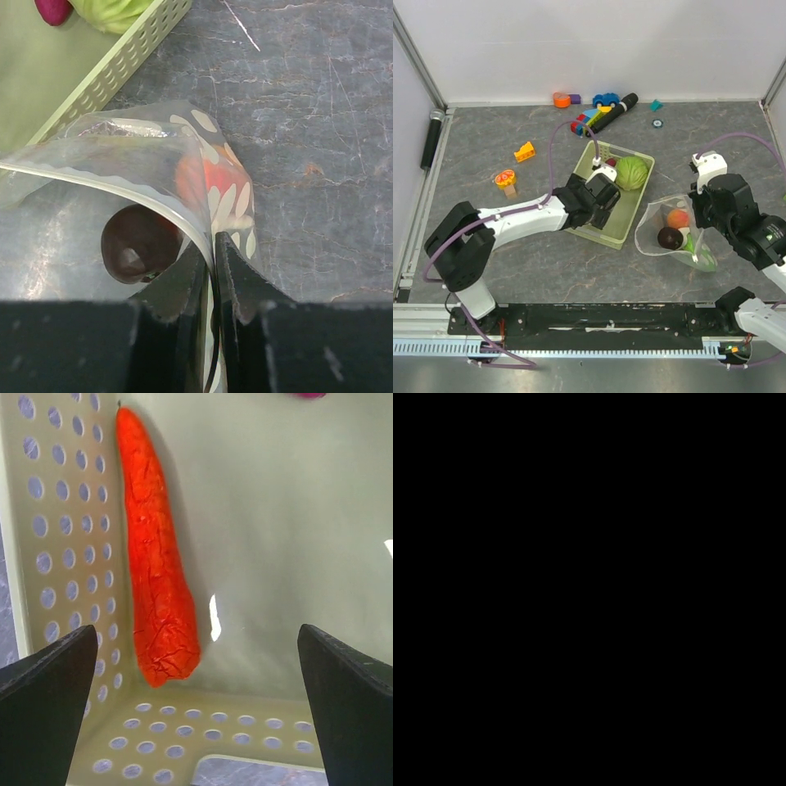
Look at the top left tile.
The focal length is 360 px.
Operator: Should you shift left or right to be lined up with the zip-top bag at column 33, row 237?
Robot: My answer: left.
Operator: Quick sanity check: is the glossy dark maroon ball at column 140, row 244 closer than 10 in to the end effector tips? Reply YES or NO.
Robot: YES
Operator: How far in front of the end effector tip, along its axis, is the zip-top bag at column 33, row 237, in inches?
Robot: Close to 4.0 in.
